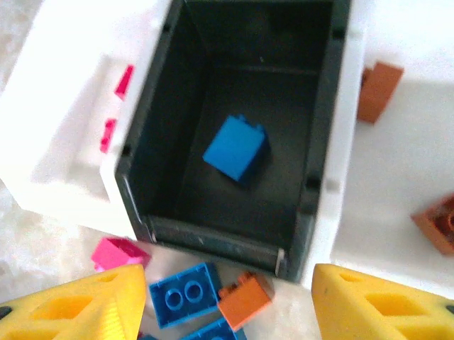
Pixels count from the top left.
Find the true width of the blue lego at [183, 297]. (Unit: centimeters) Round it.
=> 3 cm.
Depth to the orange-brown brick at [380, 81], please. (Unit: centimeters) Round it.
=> 19 cm.
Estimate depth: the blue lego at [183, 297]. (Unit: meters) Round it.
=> 0.20 m.
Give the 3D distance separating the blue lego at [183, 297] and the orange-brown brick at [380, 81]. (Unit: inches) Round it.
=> 8 in.
